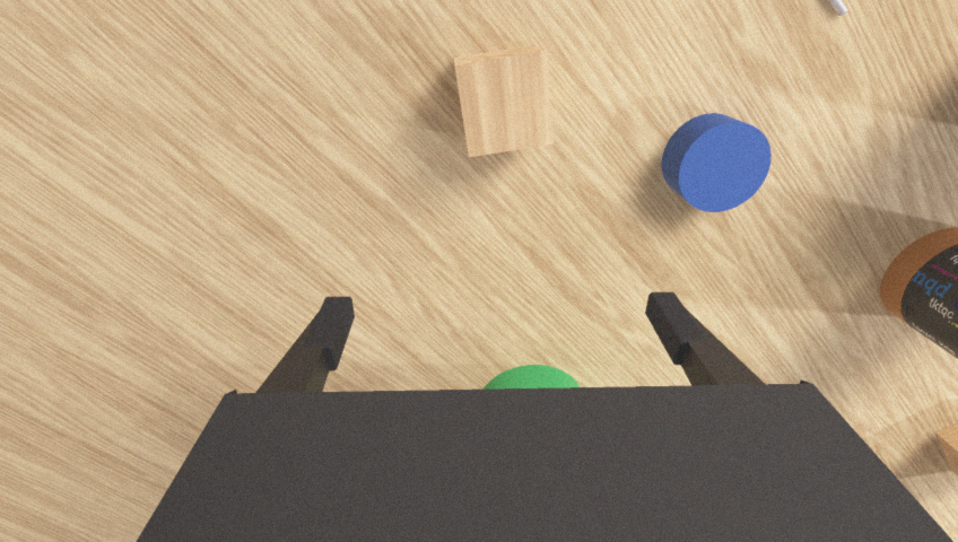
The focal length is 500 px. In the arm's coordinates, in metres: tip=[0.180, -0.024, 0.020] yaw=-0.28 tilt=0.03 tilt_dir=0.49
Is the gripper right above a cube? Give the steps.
Cube: at (505, 99)
Where the gripper would land: (483, 198)
Gap right in the image ≈ 0.006 m
Gap up in the image ≈ 0.052 m
Image right, in the arm's axes = (cos(yaw), sin(yaw)) = (cos(-0.28), sin(-0.28)) = (0.961, -0.276)
Image up, in the arm's axes = (-sin(yaw), cos(yaw)) = (0.276, 0.961)
Move = gap right × image right + gap up × image up = 0.006 × (0.961, -0.276) + 0.052 × (0.276, 0.961) = (0.020, 0.048) m
Goal = tip + move = (0.180, -0.024) + (0.020, 0.048) = (0.200, 0.024) m
Distance to move = √(0.020² + 0.048²) = 0.052 m
Lined up (within 0.02 m)? 0.052 ≥ 0.02, so no
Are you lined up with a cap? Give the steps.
Cap: at (716, 162)
Where the gripper would land: (483, 198)
Gap right in the image ≈ 0.102 m
Gap up in the image ≈ 0.023 m
Image right, in the arm's axes = (cos(yaw), sin(yaw)) = (cos(-0.28), sin(-0.28)) = (0.961, -0.276)
Image up, in the arm's axes = (-sin(yaw), cos(yaw)) = (0.276, 0.961)
Move = gap right × image right + gap up × image up = 0.102 × (0.961, -0.276) + 0.023 × (0.276, 0.961) = (0.104, -0.006) m
Goal = tip + move = (0.180, -0.024) + (0.104, -0.006) = (0.284, -0.030) m
Distance to move = √(0.104² + (-0.006)²) = 0.104 m
Lined up (within 0.02 m)? 0.104 ≥ 0.02, so no
